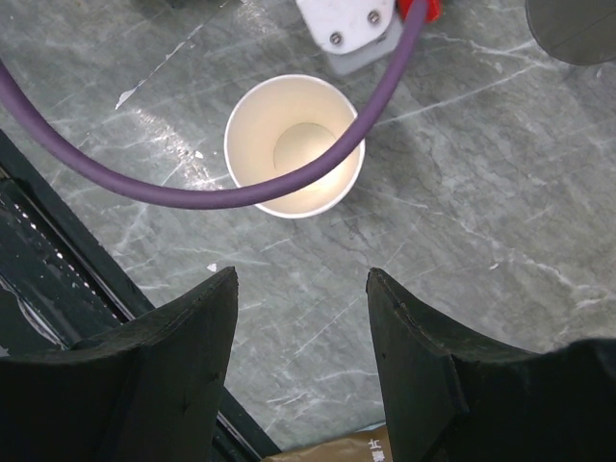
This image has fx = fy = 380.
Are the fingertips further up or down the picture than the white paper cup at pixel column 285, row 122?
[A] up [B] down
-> B
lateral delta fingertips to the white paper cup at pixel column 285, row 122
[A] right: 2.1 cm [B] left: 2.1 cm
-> B
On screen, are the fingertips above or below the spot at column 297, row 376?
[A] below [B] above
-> B
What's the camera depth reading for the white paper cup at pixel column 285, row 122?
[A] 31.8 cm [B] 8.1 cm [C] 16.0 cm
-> A
